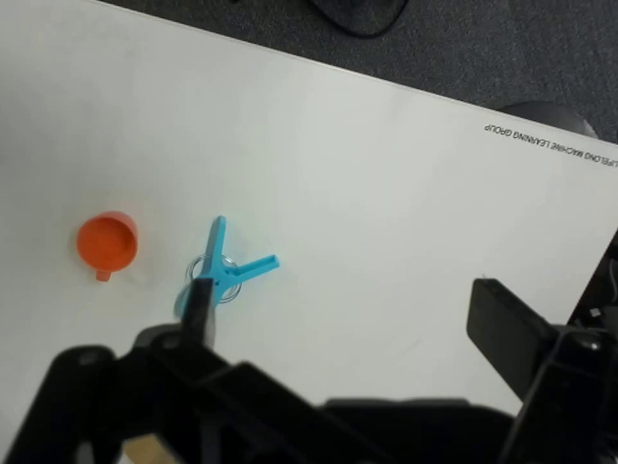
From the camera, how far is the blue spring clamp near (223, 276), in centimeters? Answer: 50 cm
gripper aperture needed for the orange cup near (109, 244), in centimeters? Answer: 6 cm
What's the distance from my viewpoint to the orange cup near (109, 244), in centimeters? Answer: 46 cm
